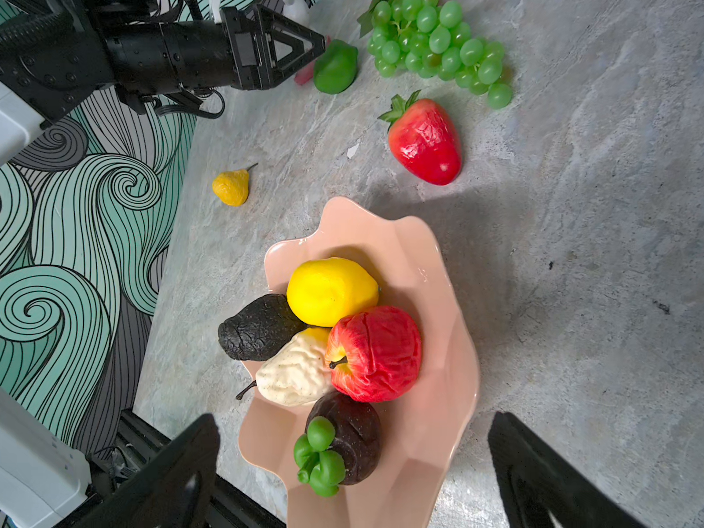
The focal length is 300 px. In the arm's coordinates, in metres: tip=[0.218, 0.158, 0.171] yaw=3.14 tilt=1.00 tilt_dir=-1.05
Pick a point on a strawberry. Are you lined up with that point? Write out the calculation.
Strawberry: at (424, 144)
Going straight down, the gripper lands at: (461, 404)
Offset right in the image ≈ -0.012 m
Offset up in the image ≈ 0.191 m
Image right, in the arm's axes = (cos(yaw), sin(yaw)) = (cos(3.14), sin(3.14)) = (-1.000, 0.002)
Image up, in the arm's axes = (-sin(yaw), cos(yaw)) = (-0.002, -1.000)
Move = offset right · image right + offset up · image up = -0.012 · (-1.000, 0.002) + 0.191 · (-0.002, -1.000) = (0.012, -0.191) m
New position = tip + move = (0.218, 0.158) + (0.012, -0.191) = (0.230, -0.033) m
Distance to move = √(0.012² + (-0.191)²) = 0.191 m
Lined up (within 0.02 m)? 0.191 ≥ 0.02, so no
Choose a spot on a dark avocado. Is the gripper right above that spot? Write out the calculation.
Dark avocado: at (263, 327)
Going straight down, the gripper lands at: (461, 404)
Offset right in the image ≈ -0.166 m
Offset up in the image ≈ 0.054 m
Image right, in the arm's axes = (cos(yaw), sin(yaw)) = (cos(3.14), sin(3.14)) = (-1.000, 0.002)
Image up, in the arm's axes = (-sin(yaw), cos(yaw)) = (-0.002, -1.000)
Move = offset right · image right + offset up · image up = -0.166 · (-1.000, 0.002) + 0.054 · (-0.002, -1.000) = (0.166, -0.054) m
New position = tip + move = (0.218, 0.158) + (0.166, -0.054) = (0.384, 0.104) m
Distance to move = √(0.166² + (-0.054)²) = 0.175 m
Lined up (within 0.02 m)? 0.175 ≥ 0.02, so no
